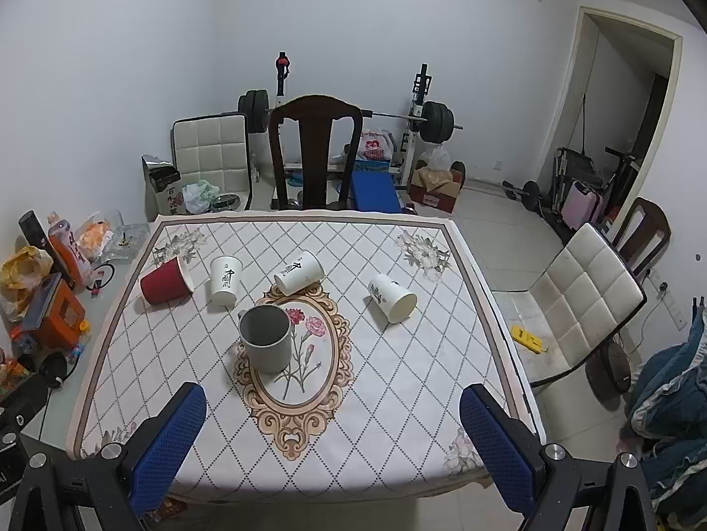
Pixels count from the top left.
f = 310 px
1. What is the direct line distance between the red cup at <170, 281> and the grey cup at <264, 327>? Use a full sentence.
The 3D distance between the red cup at <170, 281> and the grey cup at <264, 327> comes to 24.2 cm.
2. How wide should I open the fingers to get around the white cup at <396, 302>? Tell me briefly.
Edge to edge, the white cup at <396, 302> spans 6.1 cm.
3. How much length does the white cup at <396, 302> have? Use a full sentence.
Lengthwise, the white cup at <396, 302> comes in at around 10.2 cm.
4. depth from camera for the red cup at <170, 281>
Use a full sentence.
The z-distance from the camera to the red cup at <170, 281> is 57.0 cm.
5. The white cup at <396, 302> — depth? Use a full sentence.
The distance from the camera to the white cup at <396, 302> comes out to 56.9 cm.
